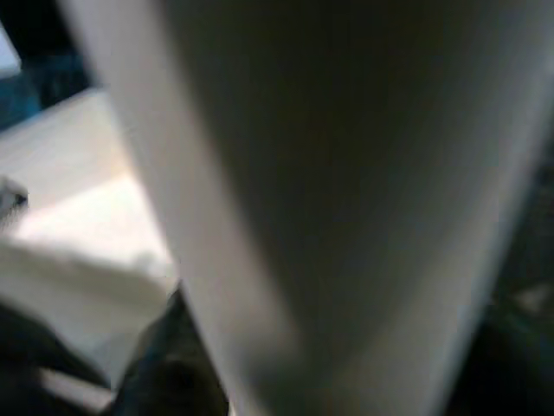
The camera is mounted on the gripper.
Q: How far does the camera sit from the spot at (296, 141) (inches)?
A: 1.7
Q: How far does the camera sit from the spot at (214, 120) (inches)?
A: 1.8
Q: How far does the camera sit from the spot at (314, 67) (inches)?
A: 1.6
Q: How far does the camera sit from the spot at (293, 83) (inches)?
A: 1.6
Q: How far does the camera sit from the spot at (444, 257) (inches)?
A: 2.2
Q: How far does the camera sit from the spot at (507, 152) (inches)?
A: 2.0
